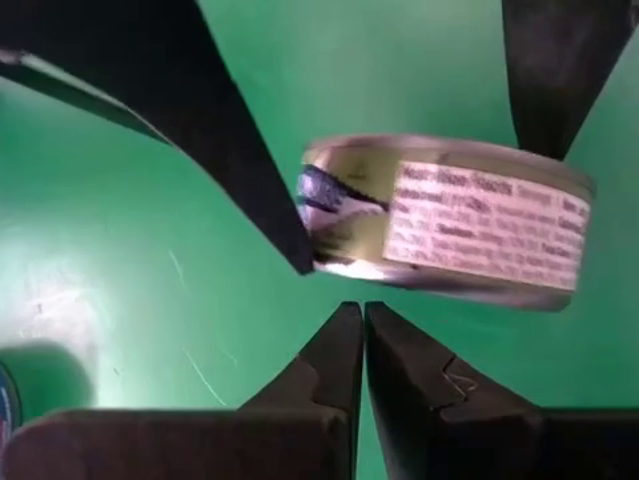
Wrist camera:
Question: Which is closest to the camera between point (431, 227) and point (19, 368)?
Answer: point (431, 227)

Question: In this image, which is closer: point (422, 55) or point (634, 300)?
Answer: point (634, 300)

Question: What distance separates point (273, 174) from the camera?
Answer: 3.1 inches

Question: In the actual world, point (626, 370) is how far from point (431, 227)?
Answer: 4.5 inches

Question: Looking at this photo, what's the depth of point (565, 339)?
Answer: 6.1 inches

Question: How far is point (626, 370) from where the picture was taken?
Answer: 5.8 inches

